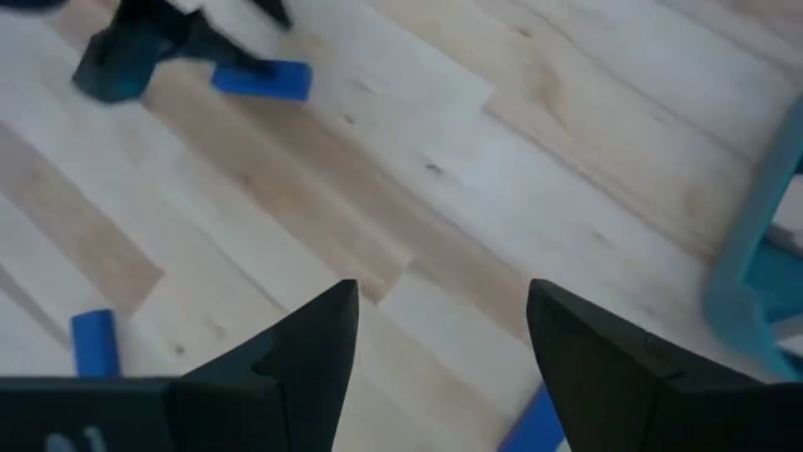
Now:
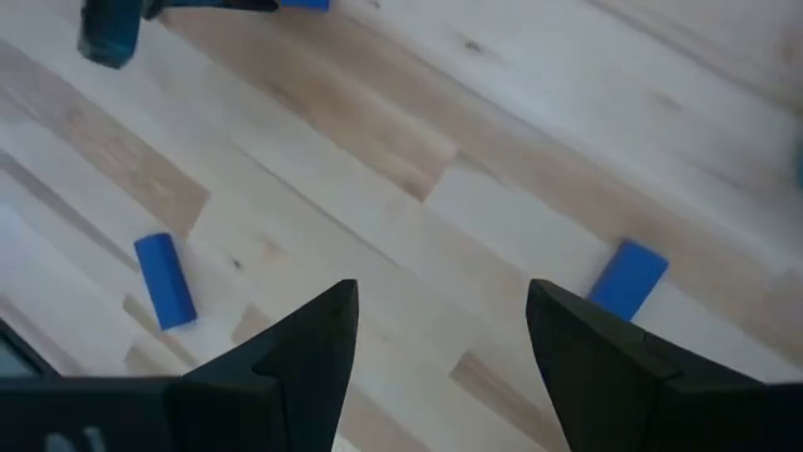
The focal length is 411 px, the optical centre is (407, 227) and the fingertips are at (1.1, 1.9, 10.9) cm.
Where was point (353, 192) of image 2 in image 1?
[309, 288]
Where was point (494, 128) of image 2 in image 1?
[448, 243]
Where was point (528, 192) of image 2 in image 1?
[476, 306]
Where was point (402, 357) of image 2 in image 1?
out of view
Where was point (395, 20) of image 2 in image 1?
[365, 136]
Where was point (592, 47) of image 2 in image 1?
[537, 182]
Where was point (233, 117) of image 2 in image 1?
[199, 201]
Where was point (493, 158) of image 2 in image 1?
[445, 271]
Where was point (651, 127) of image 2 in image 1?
[587, 259]
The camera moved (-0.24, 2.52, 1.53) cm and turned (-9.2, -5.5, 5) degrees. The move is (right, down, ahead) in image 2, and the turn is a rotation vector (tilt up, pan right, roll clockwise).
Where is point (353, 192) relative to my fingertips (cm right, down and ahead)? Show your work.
Same point in image 1: (309, 288)
Lens distortion: small
Without the rotation = (309, 288) rotated by (9.2, 5.5, -5) degrees = (353, 227)
Disparity in y = 227 - 192 = 35 px
Pixels from centre = 227 - 227 = 0 px
Depth = (focal length * move down - pixels from centre * move ahead) / disparity = (411 * 2.52 - 0 * 1.53) / 35 = (1035.72 - 0) / 35 = 1035.72 / 35 = 29.6 cm
Right of the camera = (x - centre x) * depth / focal length = (353 - 407) * 29.6 / 411 = -3.9 cm
Down from the camera = (y - centre y) * depth / focal length = (192 - 227) * 29.6 / 411 = -2.5 cm
From the fingertips = (right, down, depth) - fingertips = (-3.9, -2.5, 29.6) - (1.1, 1.9, 10.9) = (-5.0, -4.4, 18.7) cm
If I closed now, would that point be between the fingertips? no
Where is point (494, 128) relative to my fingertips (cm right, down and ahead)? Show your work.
Same point in image 1: (448, 243)
Lens distortion: small
Without the rotation = (448, 243) rotated by (9.2, 5.5, -5) degrees = (487, 171)
Disparity in y = 171 - 128 = 43 px
Pixels from centre = 171 - 227 = -56 px
Depth = (focal length * move down - pixels from centre * move ahead) / disparity = (411 * 2.52 - (-56) * 1.53) / 43 = (1035.72 - (-85.68)) / 43 = 1121.4 / 43 = 26.1 cm
Right of the camera = (x - centre x) * depth / focal length = (494 - 407) * 26.1 / 411 = 5.5 cm
Down from the camera = (y - centre y) * depth / focal length = (128 - 227) * 26.1 / 411 = -6.3 cm
From the fingertips = (right, down, depth) - fingertips = (5.5, -6.3, 26.1) - (1.1, 1.9, 10.9) = (4.4, -8.2, 15.2) cm
If I closed now, would that point be between the fingertips? no
